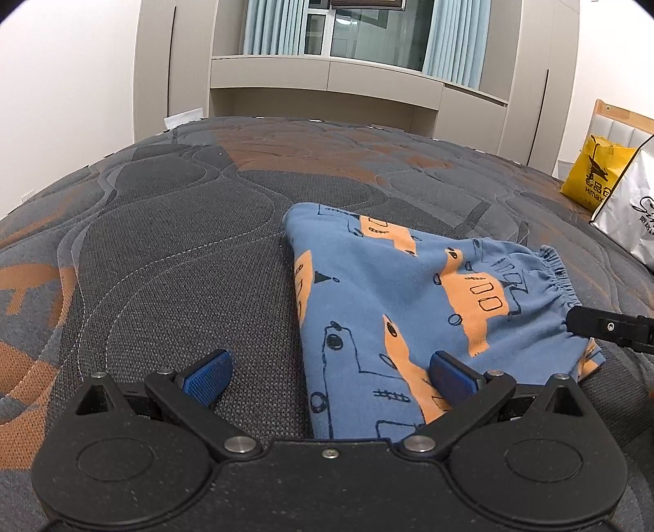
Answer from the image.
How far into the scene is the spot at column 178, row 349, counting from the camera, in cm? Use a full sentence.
The camera's distance to the spot at column 178, row 349 comes out to 15.9 cm.
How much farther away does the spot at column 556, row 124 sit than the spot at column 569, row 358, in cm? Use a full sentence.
From the camera, the spot at column 556, row 124 is more distant than the spot at column 569, row 358 by 142.0 cm.
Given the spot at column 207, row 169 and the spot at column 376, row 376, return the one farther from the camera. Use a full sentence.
Between the spot at column 376, row 376 and the spot at column 207, row 169, the one that lies farther from the camera is the spot at column 207, row 169.
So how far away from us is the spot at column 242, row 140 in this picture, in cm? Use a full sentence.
The photo places the spot at column 242, row 140 at a depth of 68.3 cm.
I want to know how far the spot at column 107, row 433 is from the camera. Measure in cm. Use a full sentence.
The depth of the spot at column 107, row 433 is 5.4 cm.
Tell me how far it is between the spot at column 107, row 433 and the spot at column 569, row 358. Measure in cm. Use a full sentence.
A string stretched from the spot at column 107, row 433 to the spot at column 569, row 358 would measure 23.6 cm.
